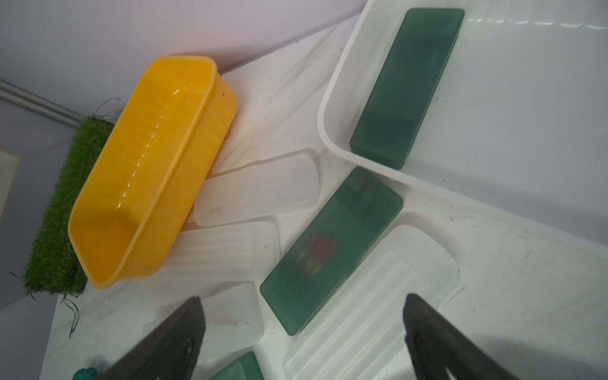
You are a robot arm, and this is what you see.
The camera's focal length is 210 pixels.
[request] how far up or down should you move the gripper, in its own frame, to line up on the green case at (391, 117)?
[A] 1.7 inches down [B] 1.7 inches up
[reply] B
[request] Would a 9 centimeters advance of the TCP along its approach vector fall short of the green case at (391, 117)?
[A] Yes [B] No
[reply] A
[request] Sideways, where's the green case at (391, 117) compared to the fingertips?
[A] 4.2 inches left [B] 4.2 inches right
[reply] B
